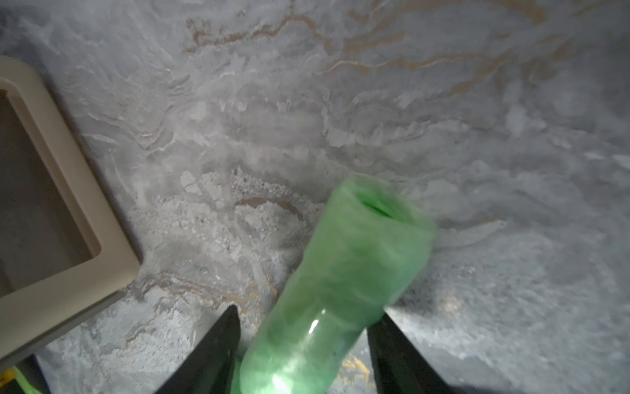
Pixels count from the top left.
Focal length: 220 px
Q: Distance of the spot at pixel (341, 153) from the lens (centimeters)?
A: The spot at pixel (341, 153) sits about 9.4 cm away.
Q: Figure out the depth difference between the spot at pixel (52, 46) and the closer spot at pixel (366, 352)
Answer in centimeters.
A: Depth difference is 3.6 cm.
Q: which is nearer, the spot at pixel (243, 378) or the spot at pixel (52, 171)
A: The spot at pixel (243, 378) sits closer.
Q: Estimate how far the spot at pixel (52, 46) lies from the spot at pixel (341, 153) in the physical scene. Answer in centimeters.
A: About 20.3 cm.
